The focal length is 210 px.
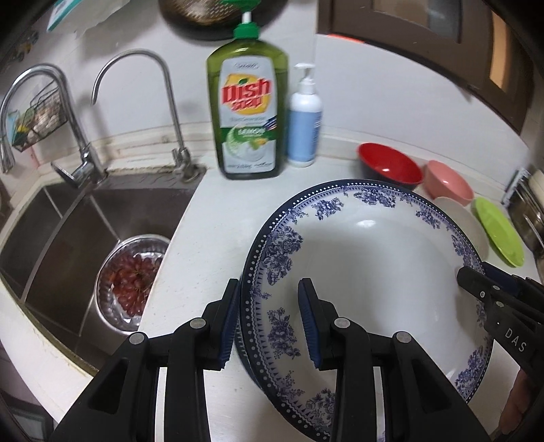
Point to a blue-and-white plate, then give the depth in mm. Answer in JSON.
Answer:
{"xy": [367, 272], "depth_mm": 135}

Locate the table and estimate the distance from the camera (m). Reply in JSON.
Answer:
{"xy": [218, 221], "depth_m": 0.278}

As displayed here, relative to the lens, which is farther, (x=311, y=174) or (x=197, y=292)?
(x=311, y=174)

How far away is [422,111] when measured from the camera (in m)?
0.29

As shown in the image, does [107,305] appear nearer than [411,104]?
No

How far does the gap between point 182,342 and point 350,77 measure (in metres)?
0.42

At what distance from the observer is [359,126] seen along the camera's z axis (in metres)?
0.35

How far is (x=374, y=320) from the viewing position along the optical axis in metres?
0.12

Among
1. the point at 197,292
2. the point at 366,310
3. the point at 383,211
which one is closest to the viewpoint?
the point at 366,310

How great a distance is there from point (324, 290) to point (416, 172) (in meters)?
0.30

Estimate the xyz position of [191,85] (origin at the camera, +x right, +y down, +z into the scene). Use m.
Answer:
(-0.150, -0.281, 0.310)

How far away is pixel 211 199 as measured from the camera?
309 millimetres

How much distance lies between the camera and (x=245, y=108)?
240mm

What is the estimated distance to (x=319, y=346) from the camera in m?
0.07

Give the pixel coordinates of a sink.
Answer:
(68, 218)

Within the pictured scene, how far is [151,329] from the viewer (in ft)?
0.58

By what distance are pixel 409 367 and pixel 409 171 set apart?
35.8 centimetres

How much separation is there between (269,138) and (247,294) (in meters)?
0.24

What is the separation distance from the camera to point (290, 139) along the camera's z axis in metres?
0.33

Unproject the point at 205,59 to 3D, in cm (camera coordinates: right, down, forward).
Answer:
(-11.6, -31.0, 27.0)
